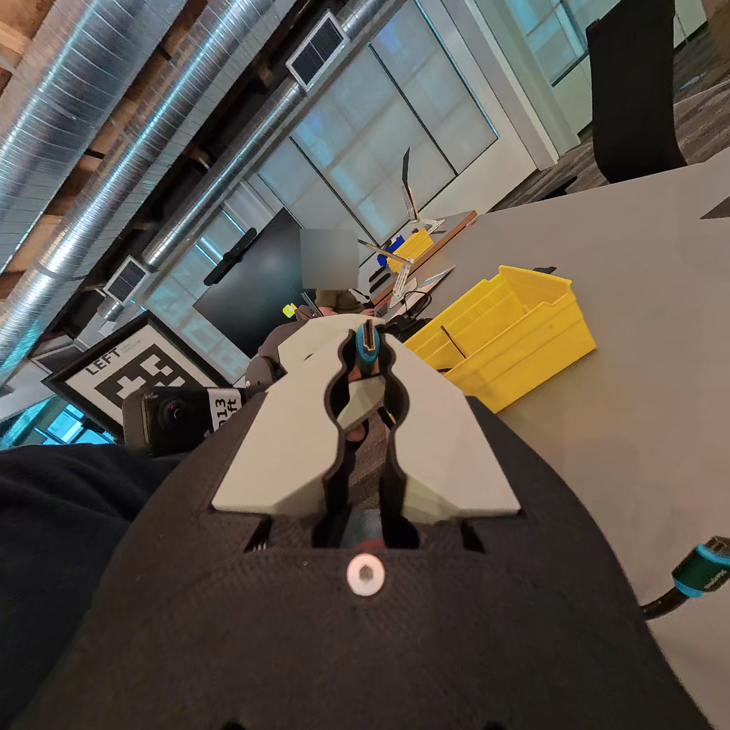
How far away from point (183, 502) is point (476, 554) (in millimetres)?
58

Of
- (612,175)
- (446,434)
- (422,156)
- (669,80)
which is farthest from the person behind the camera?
(422,156)

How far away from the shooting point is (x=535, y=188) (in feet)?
12.978

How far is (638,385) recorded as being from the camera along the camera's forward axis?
315 millimetres

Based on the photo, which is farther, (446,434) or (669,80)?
(669,80)

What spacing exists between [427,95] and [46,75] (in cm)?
419.9

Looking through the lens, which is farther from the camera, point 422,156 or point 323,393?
point 422,156

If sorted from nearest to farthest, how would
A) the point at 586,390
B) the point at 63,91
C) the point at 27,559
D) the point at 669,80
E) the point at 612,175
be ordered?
the point at 27,559 < the point at 586,390 < the point at 669,80 < the point at 612,175 < the point at 63,91

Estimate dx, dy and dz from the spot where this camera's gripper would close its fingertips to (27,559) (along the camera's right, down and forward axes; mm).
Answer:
(-280, 176, 101)

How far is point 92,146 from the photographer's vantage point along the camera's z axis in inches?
112.38

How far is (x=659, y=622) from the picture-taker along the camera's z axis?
19.1 cm

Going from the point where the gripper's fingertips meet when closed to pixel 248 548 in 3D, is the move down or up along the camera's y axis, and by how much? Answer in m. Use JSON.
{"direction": "down", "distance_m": 0.049}

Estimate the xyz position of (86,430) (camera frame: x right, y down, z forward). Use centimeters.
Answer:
(-434.5, 101.6, 477.2)

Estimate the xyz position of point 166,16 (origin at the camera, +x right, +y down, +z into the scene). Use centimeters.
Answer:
(-126.1, -221.8, 194.8)

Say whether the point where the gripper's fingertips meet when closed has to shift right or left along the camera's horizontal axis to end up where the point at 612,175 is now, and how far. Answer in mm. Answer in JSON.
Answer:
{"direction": "right", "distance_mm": 846}

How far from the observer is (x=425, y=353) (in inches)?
23.50

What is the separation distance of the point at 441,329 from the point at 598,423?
0.999 feet

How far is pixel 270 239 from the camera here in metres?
3.524

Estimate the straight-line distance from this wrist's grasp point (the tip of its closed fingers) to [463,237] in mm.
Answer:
1564

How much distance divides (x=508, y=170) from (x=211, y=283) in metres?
4.446

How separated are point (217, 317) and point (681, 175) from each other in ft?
13.517

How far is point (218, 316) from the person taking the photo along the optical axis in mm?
3861

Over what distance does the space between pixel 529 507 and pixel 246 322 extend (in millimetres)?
4141

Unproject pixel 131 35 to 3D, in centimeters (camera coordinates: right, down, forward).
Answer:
(-145.3, -205.3, 190.8)

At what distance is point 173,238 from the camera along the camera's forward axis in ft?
13.841

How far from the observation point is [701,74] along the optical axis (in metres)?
2.799
